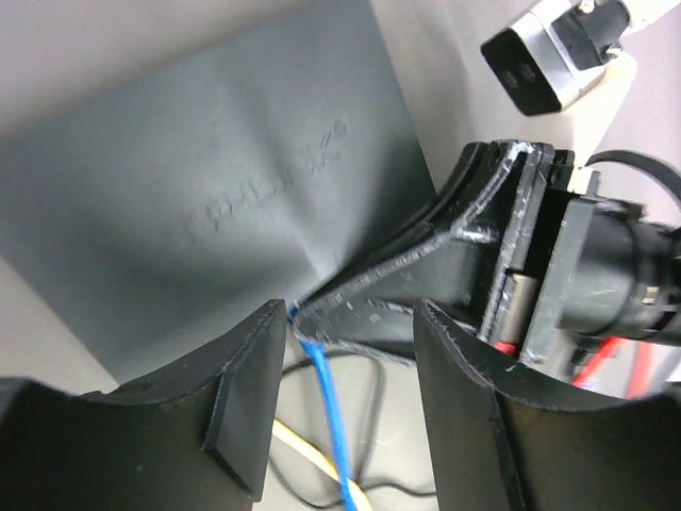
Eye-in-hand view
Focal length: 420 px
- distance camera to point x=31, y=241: 0.133m.
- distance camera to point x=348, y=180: 0.175m.
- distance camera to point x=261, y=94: 0.151m.
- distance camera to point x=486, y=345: 0.101m.
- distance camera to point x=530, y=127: 0.269m.
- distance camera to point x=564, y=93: 0.166m.
